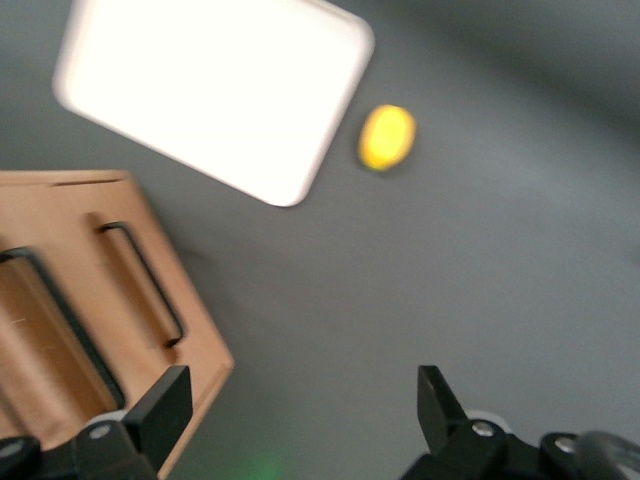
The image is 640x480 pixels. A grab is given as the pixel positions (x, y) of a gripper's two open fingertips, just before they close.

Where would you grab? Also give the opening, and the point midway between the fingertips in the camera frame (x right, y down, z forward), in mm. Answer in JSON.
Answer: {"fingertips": [[360, 137], [412, 140]], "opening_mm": 71, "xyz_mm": [83, -137, 519]}

